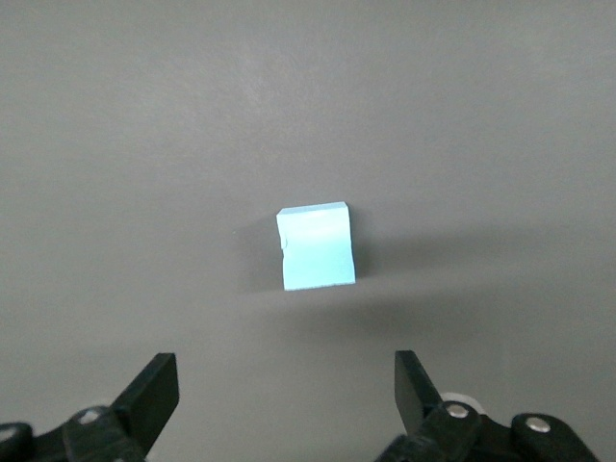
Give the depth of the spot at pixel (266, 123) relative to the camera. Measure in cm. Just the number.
33.9

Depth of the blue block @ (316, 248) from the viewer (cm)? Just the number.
28.8

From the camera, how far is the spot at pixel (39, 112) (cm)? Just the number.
34.0

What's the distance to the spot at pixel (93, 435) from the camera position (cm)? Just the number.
9.8

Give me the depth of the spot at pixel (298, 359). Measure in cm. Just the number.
37.4

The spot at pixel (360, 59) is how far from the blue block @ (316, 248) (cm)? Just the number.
17.6

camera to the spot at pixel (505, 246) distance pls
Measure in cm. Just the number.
35.2

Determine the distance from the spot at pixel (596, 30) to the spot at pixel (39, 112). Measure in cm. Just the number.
50.1

